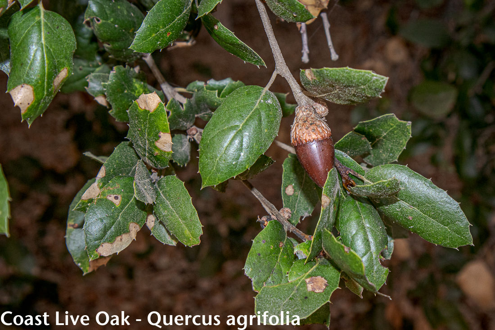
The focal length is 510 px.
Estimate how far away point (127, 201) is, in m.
0.179
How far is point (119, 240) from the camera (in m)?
0.177
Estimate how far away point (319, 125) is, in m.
0.172
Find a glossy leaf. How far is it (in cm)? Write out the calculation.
Position in the image: (38, 59)
Endpoints: (29, 124), (41, 4)
Apparent size = sqrt((41 - 29)^2 + (124 - 4)^2) = 121 px
Actual size: about 4.1 cm
Depth = focal length * actual size / apparent size = 510 * 4.1 / 121 = 17.3 cm
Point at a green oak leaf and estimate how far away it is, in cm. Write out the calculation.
Position in the image: (422, 207)
Endpoints: (371, 169), (470, 244)
Apparent size = sqrt((470 - 371)^2 + (244 - 169)^2) = 124 px
Actual size: about 4.3 cm
Depth = focal length * actual size / apparent size = 510 * 4.3 / 124 = 17.7 cm
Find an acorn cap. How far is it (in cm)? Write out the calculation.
Position in the image: (308, 126)
Endpoints: (295, 114), (322, 139)
Apparent size = sqrt((322 - 295)^2 + (139 - 114)^2) = 37 px
Actual size: about 1.2 cm
Depth = focal length * actual size / apparent size = 510 * 1.2 / 37 = 16.5 cm
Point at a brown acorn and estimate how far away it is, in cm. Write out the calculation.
Position in the image: (313, 142)
Endpoints: (304, 105), (322, 187)
Apparent size = sqrt((322 - 304)^2 + (187 - 105)^2) = 84 px
Actual size: about 2.8 cm
Depth = focal length * actual size / apparent size = 510 * 2.8 / 84 = 17.0 cm
